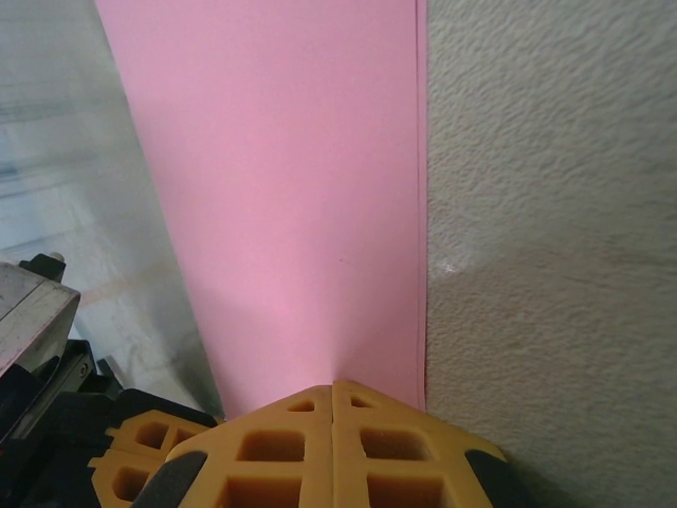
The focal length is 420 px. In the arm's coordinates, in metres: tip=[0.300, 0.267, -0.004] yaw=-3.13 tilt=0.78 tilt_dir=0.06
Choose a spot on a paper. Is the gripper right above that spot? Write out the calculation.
Paper: pixel (295, 189)
Going straight down, the gripper lands at: (341, 399)
Offset right in the picture ≈ -0.010 m
Offset up in the picture ≈ 0.048 m
Picture right, in the arm's axes = (cos(yaw), sin(yaw)) = (cos(-3.13), sin(-3.13)) = (-1.000, -0.012)
Picture up, in the arm's axes = (-sin(yaw), cos(yaw)) = (0.012, -1.000)
Move = offset right × picture right + offset up × picture up = -0.010 × (-1.000, -0.012) + 0.048 × (0.012, -1.000) = (0.011, -0.048) m
Target = tip + move = (0.300, 0.267) + (0.011, -0.048) = (0.311, 0.219) m
Length of the move = √(0.011² + (-0.048)²) = 0.049 m
Lined up (within 0.02 m)? 0.049 ≥ 0.02, so no
